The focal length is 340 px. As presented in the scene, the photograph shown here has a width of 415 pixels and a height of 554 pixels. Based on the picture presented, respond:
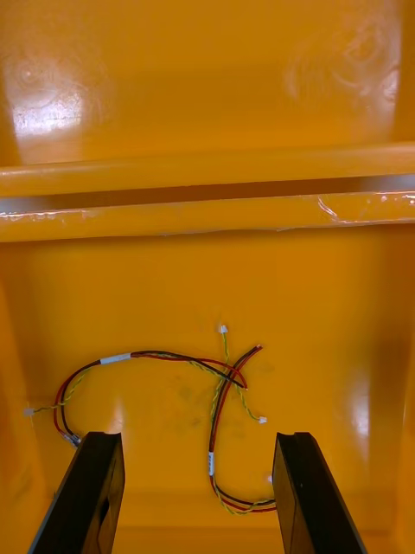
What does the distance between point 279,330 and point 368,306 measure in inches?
2.55

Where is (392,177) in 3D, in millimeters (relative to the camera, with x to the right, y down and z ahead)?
(91, -47, 161)

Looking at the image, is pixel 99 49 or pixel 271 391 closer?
pixel 99 49

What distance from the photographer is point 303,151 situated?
0.524ft

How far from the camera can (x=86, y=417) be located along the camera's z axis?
0.277 m

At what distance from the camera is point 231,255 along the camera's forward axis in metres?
0.237

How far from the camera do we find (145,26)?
0.204 metres

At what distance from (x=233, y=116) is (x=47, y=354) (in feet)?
0.722

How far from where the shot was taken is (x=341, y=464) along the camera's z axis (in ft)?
0.905

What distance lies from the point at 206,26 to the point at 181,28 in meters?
0.015

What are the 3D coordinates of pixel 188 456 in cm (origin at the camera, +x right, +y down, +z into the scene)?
(-1.0, 14.9, 28.2)

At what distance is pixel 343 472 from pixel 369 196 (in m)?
0.234

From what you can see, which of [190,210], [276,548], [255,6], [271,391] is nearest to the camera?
[190,210]

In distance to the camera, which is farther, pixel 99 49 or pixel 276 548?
pixel 276 548

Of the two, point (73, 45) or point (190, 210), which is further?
point (73, 45)

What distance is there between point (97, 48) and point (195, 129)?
0.077 meters

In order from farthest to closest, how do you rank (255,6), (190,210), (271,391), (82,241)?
(271,391) > (82,241) > (255,6) > (190,210)

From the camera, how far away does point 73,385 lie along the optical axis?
27.0 centimetres

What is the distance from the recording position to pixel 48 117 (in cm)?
22.1

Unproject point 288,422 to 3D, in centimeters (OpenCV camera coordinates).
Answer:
(7.0, 11.5, 26.9)

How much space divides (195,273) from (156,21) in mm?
158

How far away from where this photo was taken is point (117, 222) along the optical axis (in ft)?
0.561

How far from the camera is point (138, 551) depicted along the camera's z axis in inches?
11.33
